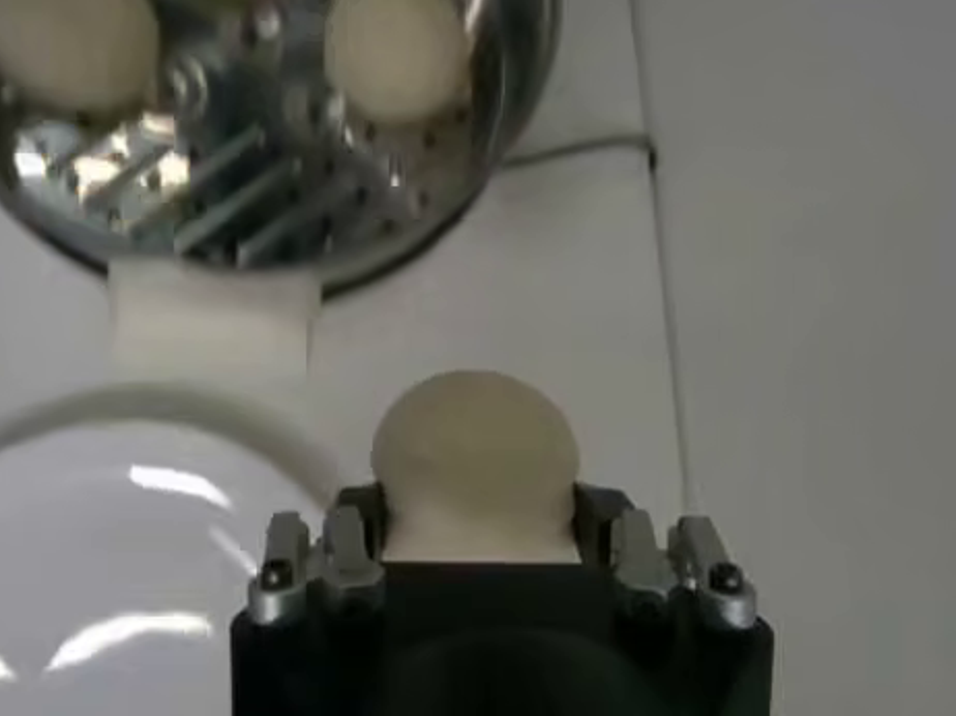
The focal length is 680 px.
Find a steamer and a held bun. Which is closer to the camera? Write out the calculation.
Steamer: pixel (460, 141), depth ≈ 36.7 cm
Held bun: pixel (474, 452), depth ≈ 22.6 cm
Compare the depths: 22.6 < 36.7
Closer: held bun
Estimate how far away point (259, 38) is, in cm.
35.0
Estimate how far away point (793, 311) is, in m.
0.541
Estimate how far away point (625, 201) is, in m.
0.539
